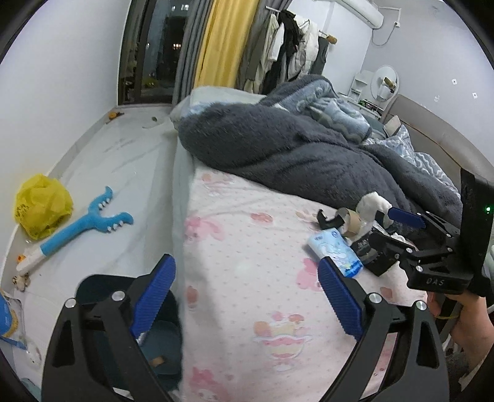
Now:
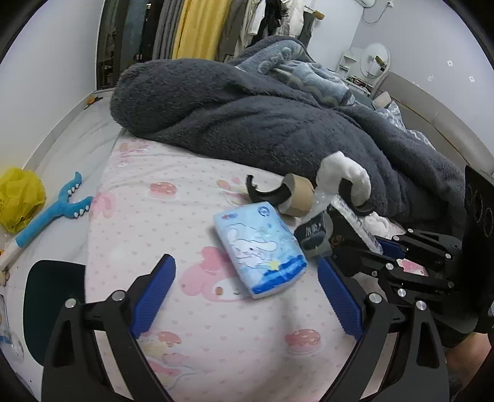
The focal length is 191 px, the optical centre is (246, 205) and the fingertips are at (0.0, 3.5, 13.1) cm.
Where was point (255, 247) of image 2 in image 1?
[336, 256]
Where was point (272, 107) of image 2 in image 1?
[326, 155]
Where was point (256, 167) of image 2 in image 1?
[316, 201]
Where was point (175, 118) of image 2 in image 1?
[257, 159]
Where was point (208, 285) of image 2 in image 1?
[312, 282]
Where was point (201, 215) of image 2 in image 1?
[295, 237]
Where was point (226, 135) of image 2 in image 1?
[297, 177]
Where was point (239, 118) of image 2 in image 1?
[305, 163]
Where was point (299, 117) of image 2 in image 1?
[343, 163]
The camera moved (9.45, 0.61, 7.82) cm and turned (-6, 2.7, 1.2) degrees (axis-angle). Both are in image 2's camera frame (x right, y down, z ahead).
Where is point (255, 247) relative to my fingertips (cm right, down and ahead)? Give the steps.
Same point in image 1: (336, 256)
Lens distortion: too large to triangulate
Depth: about 13.9 cm
Right of the camera = (x - centre x) * depth / focal length = (255 - 246) * 13.9 / 191 = 0.7 cm
Down from the camera = (y - centre y) * depth / focal length = (247 - 205) * 13.9 / 191 = 3.1 cm
From the fingertips = (right, down, depth) - fingertips = (0.7, 3.1, 13.9) - (0.0, 3.5, 13.1) = (0.7, -0.4, 0.8) cm
Between the fingers? maybe
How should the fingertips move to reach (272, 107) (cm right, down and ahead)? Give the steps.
Same point in image 1: (326, 155)
Lens distortion: too large to triangulate
Depth: about 24.1 cm
Right of the camera: about 3.7 cm
Down from the camera: about -13.7 cm
From the fingertips = (right, down, depth) - fingertips = (3.7, -13.7, 24.1) - (0.0, 3.5, 13.1) = (3.7, -17.2, 11.0) cm
Between the fingers? no
